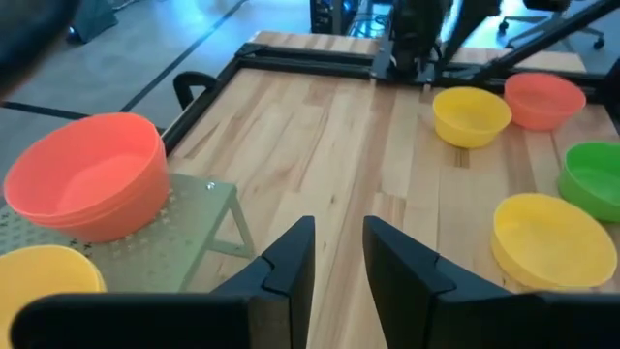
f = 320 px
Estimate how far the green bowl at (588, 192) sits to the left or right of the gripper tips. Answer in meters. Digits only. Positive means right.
0.340
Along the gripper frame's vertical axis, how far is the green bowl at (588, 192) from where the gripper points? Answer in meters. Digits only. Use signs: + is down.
0.097
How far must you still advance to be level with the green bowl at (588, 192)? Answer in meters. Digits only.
0.269
